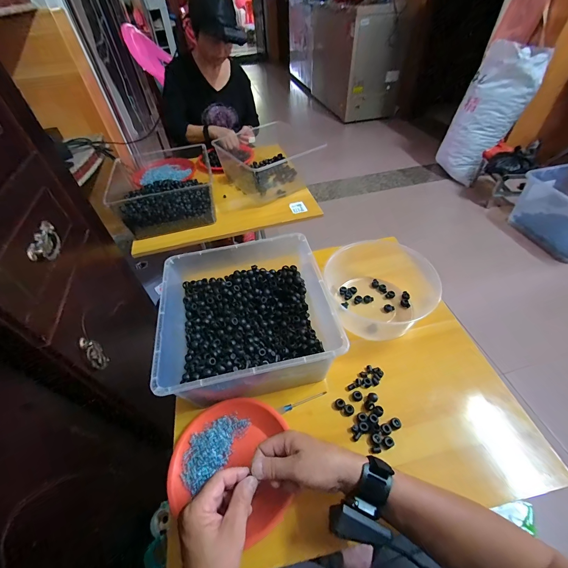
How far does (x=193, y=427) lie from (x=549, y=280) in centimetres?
162.0

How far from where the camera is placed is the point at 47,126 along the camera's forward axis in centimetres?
113.0

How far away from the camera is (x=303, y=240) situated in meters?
0.605

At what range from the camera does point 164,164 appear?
3.783ft

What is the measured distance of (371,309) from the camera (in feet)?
2.120

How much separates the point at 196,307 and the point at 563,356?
160.3cm

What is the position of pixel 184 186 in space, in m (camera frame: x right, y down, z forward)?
(-0.327, -0.320, 0.928)

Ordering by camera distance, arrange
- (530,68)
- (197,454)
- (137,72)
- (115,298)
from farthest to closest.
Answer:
(137,72), (530,68), (115,298), (197,454)

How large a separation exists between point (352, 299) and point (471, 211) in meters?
1.281

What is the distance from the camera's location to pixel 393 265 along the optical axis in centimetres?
67.4

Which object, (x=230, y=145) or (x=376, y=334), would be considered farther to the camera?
(x=230, y=145)

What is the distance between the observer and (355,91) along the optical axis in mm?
2184

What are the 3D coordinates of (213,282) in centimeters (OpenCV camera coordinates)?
(-15.7, -0.2, 63.6)

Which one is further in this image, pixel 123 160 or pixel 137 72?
pixel 137 72

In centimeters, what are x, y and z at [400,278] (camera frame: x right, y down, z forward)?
(27.5, -1.3, 66.9)

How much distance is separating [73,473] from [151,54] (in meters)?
2.151

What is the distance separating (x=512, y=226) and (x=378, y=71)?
1.461 metres

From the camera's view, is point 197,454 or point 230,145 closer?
point 197,454

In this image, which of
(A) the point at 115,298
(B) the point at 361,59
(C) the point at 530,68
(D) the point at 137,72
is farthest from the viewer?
(B) the point at 361,59

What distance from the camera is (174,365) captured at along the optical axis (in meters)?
0.501

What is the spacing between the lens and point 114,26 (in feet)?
5.259

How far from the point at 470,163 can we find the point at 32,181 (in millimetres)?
1927

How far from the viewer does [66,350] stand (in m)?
0.479
